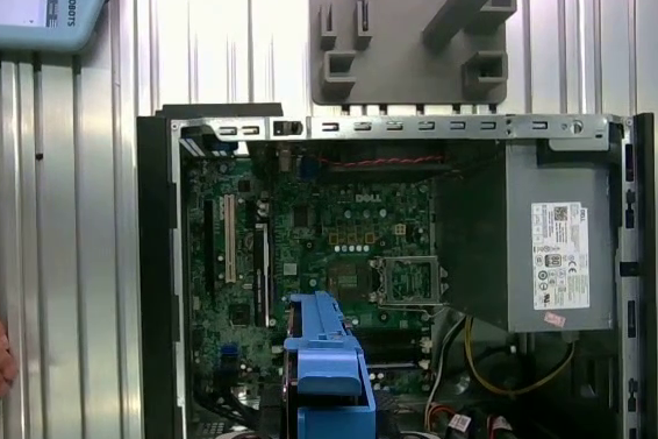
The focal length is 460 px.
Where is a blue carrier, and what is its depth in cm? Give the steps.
Position in the image: (324, 415)
Edges: (298, 403), (373, 397)
Apparent size = sqrt((373 - 298)**2 + (403 - 397)**2) = 75 px
Real size ~ 2.1 cm
Distance = focal length * real size / apparent size = 460 * 2.1 / 75 = 12.9 cm
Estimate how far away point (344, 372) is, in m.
0.127
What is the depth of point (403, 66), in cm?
48.2
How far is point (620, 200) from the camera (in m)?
0.325
